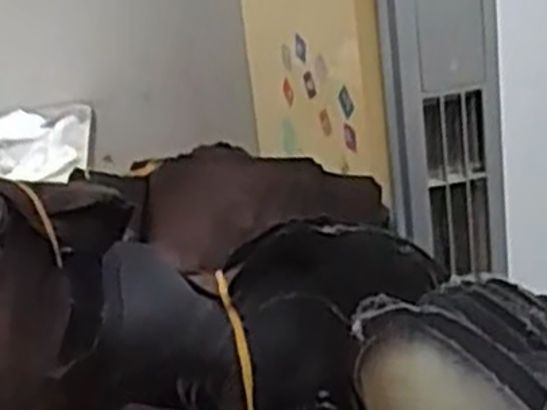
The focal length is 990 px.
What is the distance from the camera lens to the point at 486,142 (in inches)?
39.27

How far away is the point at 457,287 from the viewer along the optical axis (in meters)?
0.47

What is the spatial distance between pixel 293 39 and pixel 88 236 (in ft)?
1.61

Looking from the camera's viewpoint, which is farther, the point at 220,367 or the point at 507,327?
the point at 220,367

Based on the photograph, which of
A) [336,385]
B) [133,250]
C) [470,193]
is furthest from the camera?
[470,193]

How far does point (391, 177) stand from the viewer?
1081mm

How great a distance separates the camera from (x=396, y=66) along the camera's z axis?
97.4 cm

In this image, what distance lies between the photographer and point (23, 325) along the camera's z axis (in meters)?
0.64

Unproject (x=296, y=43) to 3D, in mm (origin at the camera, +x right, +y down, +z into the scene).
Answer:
(26, -185, 1129)

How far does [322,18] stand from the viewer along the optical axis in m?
1.04

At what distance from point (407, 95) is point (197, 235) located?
0.956ft

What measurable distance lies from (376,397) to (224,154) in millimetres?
471

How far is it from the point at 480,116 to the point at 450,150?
58 millimetres

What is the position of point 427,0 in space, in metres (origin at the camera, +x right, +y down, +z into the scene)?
(0.145, -0.194, 0.934)

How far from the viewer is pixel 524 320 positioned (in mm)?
462

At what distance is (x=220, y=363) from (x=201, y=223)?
27.5 centimetres

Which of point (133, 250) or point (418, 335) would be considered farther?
point (133, 250)

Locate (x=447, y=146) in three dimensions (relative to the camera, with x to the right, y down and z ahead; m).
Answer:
(0.176, -0.060, 1.007)

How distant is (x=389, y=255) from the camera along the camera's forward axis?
0.59 metres

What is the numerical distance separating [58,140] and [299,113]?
1.215 feet

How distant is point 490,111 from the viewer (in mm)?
952

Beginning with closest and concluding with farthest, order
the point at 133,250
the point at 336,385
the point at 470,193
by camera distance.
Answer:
the point at 133,250, the point at 336,385, the point at 470,193

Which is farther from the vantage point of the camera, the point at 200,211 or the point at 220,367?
the point at 200,211
